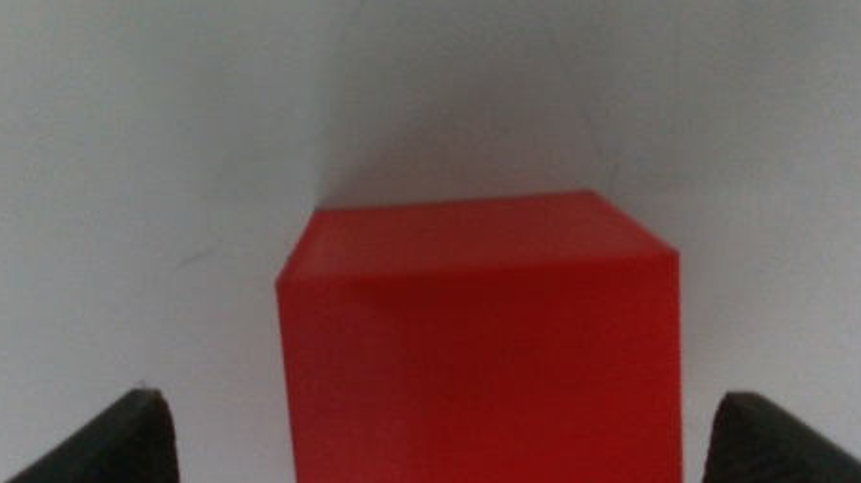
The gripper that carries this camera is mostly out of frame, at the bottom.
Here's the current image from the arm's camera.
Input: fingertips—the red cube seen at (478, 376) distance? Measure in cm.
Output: 1.5 cm
